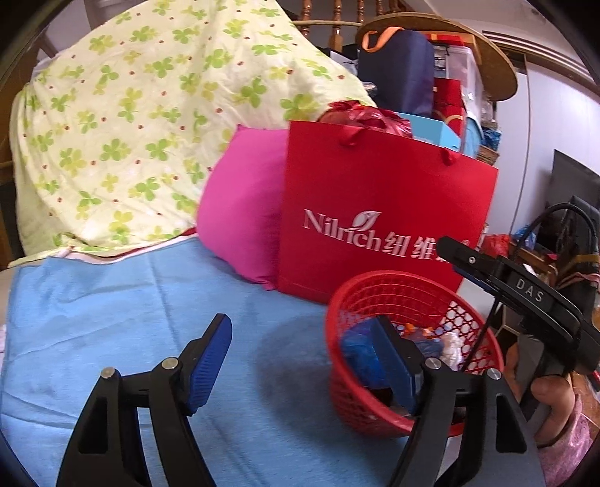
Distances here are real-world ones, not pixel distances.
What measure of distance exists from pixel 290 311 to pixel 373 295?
17.1 centimetres

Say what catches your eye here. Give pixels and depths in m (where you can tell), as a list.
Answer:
- upright paper bag [375, 194]: 0.287 m
- basket [339, 379]

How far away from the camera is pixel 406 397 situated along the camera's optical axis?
2.62 inches

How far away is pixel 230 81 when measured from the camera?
54.8 centimetres

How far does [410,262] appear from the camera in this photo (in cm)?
32.3

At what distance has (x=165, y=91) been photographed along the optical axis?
0.615m

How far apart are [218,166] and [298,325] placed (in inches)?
18.11

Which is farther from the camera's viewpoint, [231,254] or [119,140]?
[119,140]

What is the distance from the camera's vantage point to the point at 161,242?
656 mm

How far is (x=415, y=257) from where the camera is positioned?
317 mm

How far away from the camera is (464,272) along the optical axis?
145mm

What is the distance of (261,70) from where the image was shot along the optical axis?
1.679 feet

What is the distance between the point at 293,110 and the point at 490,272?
2.040ft

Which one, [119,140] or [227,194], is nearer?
[227,194]

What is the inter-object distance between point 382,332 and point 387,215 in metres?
0.231

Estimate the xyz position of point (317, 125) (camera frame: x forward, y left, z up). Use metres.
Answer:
(0.280, -0.025, 0.182)

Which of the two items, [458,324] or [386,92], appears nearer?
[458,324]

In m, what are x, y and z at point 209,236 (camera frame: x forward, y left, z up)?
(0.545, 0.224, 0.053)
